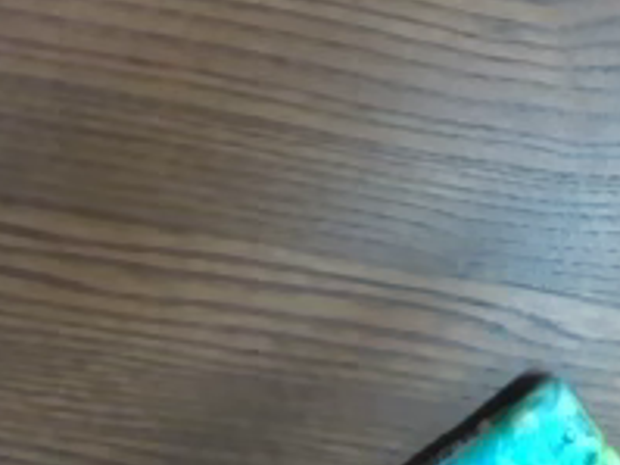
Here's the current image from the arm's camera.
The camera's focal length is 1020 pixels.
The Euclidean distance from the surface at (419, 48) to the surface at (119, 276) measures 12 cm.
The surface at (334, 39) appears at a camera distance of 34 cm.
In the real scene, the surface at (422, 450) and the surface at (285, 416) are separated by 5 cm, point to point.
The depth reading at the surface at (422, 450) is 34 cm.
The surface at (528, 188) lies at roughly 33 cm from the camera.
